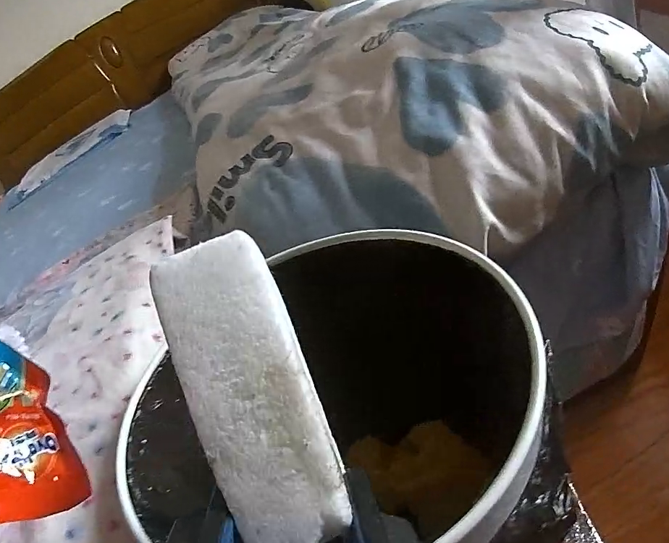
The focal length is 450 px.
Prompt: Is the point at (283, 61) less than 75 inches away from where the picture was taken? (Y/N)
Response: Y

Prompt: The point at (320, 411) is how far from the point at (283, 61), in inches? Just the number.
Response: 39.6

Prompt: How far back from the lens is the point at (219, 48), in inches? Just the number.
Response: 68.0

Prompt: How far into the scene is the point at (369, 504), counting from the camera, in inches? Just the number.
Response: 3.5

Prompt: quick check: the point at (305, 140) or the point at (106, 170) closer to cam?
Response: point at (305, 140)

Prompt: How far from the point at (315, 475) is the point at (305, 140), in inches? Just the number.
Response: 15.6

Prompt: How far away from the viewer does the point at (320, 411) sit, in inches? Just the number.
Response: 3.7

